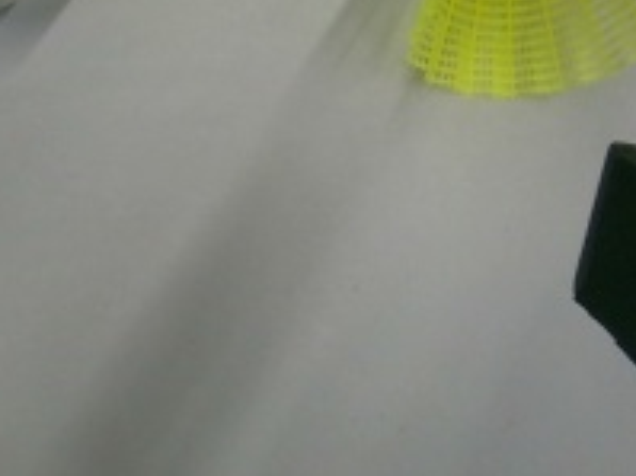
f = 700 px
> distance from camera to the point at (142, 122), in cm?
17.6 cm
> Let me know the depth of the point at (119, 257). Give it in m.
0.173 m
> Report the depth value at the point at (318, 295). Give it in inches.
7.3 in
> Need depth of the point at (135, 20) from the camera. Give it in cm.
17.7 cm
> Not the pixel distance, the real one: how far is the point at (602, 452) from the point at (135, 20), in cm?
17.1 cm
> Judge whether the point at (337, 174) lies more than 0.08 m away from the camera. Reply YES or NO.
YES
